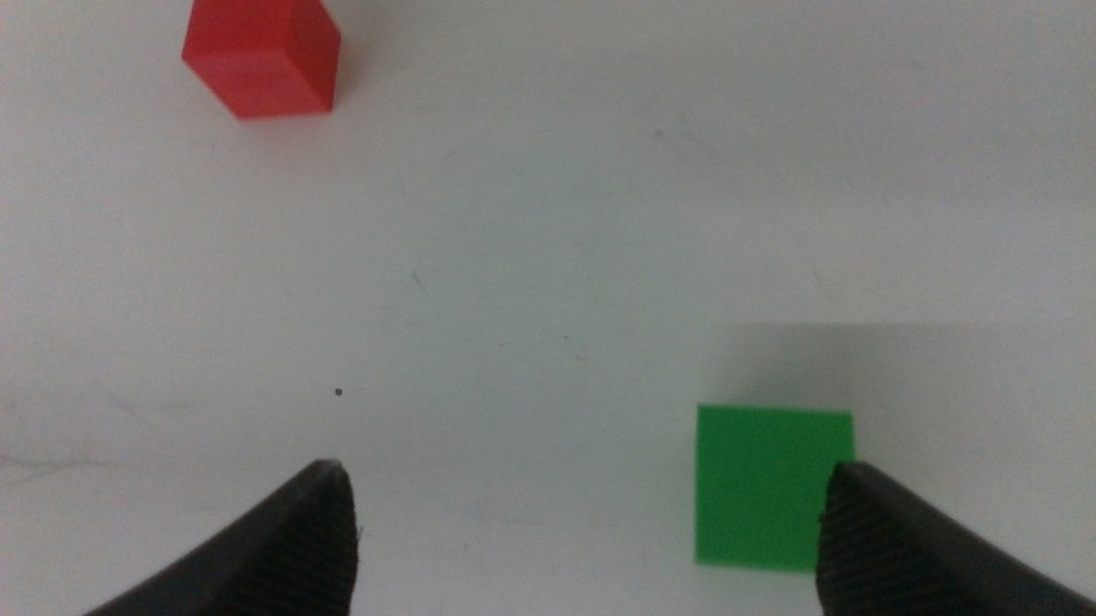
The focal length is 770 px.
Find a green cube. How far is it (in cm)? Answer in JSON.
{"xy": [773, 485], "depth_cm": 25.5}
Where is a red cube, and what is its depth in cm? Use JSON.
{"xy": [259, 55], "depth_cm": 34.2}
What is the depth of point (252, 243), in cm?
36.6
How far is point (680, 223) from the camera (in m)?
0.34
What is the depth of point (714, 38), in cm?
36.8
